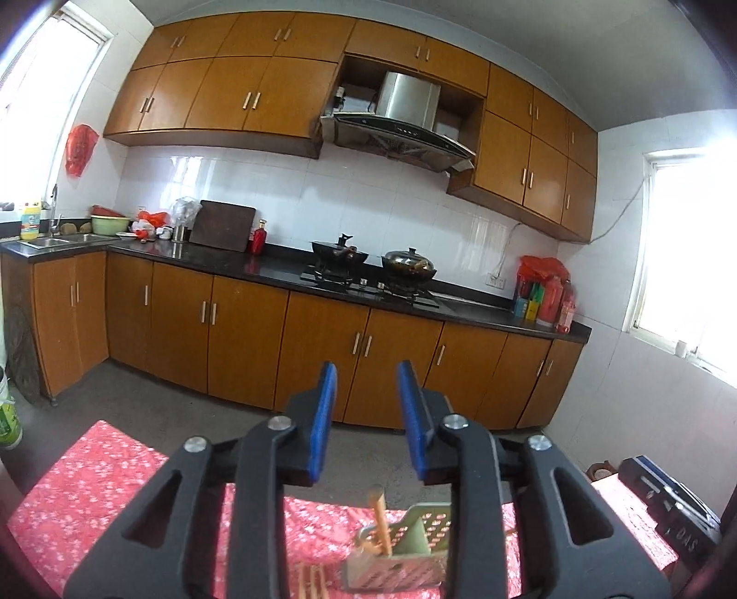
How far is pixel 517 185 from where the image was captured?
1.459 m

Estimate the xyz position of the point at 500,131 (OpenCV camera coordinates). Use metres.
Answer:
(0.817, -1.038, 1.369)

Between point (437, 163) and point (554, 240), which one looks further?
point (554, 240)

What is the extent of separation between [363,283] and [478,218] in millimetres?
1026

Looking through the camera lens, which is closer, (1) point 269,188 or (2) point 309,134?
(2) point 309,134

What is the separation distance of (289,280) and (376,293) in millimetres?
424

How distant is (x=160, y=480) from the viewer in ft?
0.152

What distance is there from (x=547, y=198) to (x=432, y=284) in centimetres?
101.3

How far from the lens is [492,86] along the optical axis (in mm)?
1290

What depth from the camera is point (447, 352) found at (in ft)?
4.604

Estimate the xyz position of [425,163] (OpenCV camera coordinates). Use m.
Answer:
(0.377, -0.888, 1.657)

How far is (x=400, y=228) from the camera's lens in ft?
5.914

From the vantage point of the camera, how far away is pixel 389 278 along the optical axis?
1558mm

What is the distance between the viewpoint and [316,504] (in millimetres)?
339

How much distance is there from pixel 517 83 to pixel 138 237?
2.739 m

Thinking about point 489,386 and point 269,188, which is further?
point 269,188

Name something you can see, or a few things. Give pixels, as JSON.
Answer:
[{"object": "kitchen counter", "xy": [276, 267]}, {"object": "holder", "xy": [405, 553]}]

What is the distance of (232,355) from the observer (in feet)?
4.176
